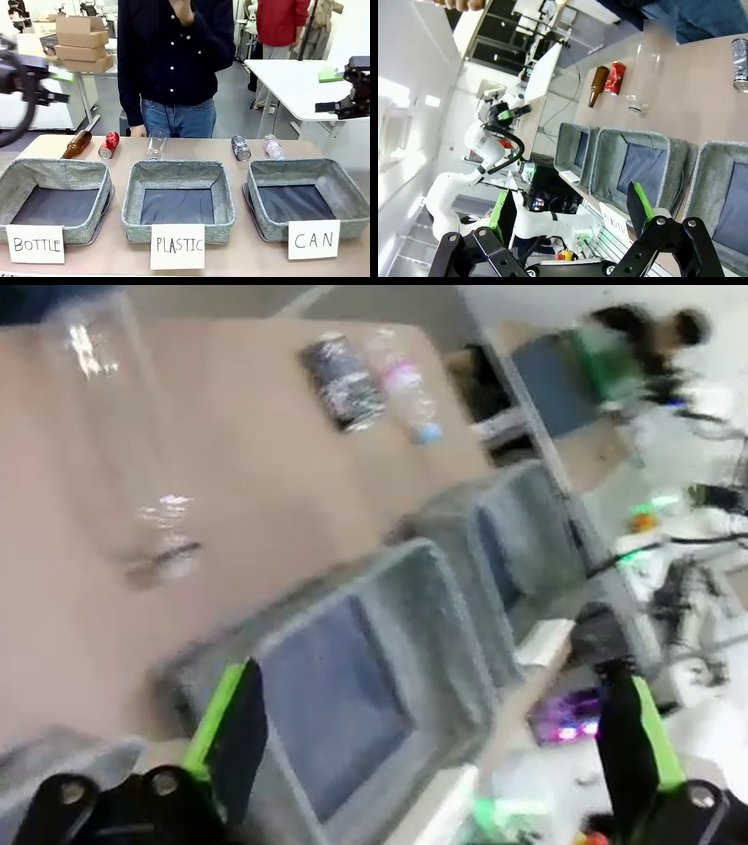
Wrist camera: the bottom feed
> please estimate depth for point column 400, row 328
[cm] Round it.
94 centimeters
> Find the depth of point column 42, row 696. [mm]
389 millimeters
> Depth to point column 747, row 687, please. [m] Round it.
1.73 meters
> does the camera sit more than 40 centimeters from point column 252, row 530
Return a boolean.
True
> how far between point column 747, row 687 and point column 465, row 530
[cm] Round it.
158 centimeters
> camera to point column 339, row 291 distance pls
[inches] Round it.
100 inches
